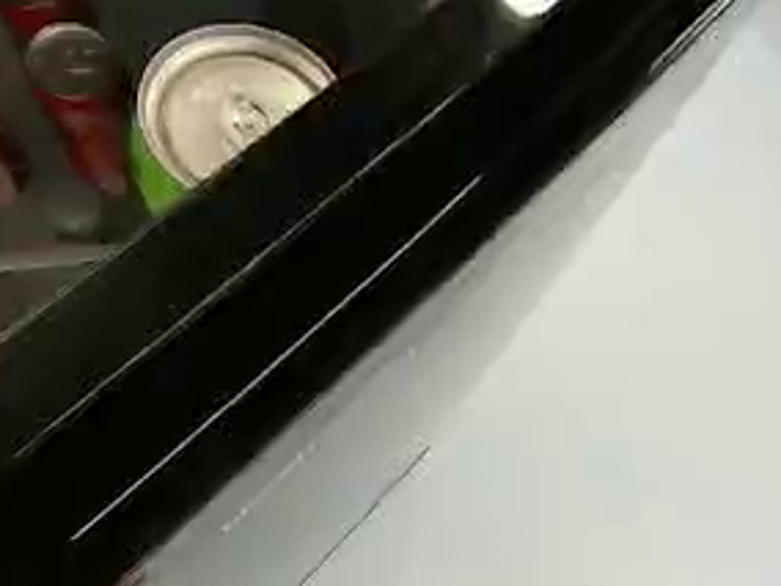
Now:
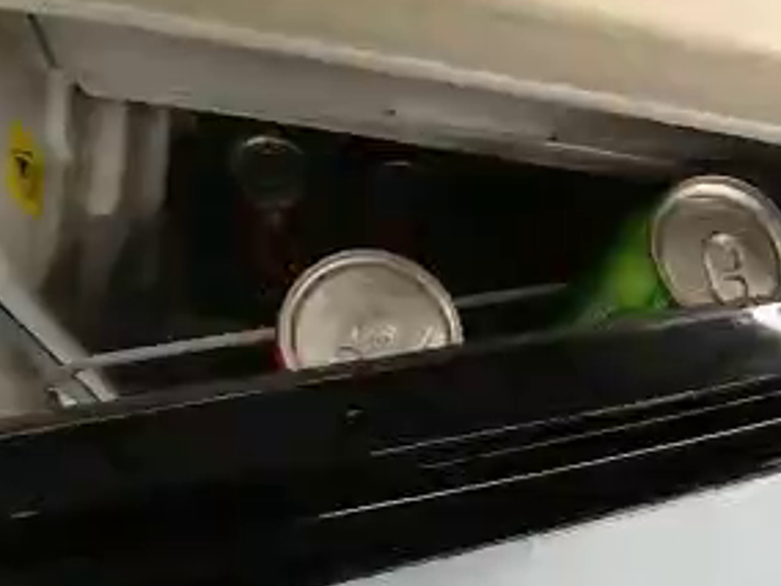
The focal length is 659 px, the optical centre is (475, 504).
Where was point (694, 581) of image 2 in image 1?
[597, 455]
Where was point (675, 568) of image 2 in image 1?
[575, 446]
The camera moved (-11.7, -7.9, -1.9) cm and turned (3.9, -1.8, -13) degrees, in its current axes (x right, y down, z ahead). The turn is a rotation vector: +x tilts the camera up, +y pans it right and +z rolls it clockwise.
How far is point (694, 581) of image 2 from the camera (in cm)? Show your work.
In image 1: (597, 455)
Lens distortion: small
Without the rotation = (597, 455) rotated by (-3.9, 1.8, 13) degrees = (621, 531)
Disparity in x = 621 - 694 = -73 px
Pixels from centre = 621 - 475 = 146 px
Depth = (focal length * move right - pixels from centre * move ahead) / disparity = (659 * (-11.7) - 146 * (-1.9)) / (-73) = (-7710.3 - (-277.4)) / (-73) = -7432.9 / (-73) = 101.8 cm
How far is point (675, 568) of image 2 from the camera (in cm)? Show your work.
In image 1: (575, 446)
Lens distortion: small
Without the rotation = (575, 446) rotated by (-3.9, 1.8, 13) degrees = (601, 517)
Disparity in x = 601 - 675 = -74 px
Pixels from centre = 601 - 475 = 126 px
Depth = (focal length * move right - pixels from centre * move ahead) / disparity = (659 * (-11.7) - 126 * (-1.9)) / (-74) = (-7710.3 - (-239.4)) / (-74) = -7470.9 / (-74) = 101.0 cm
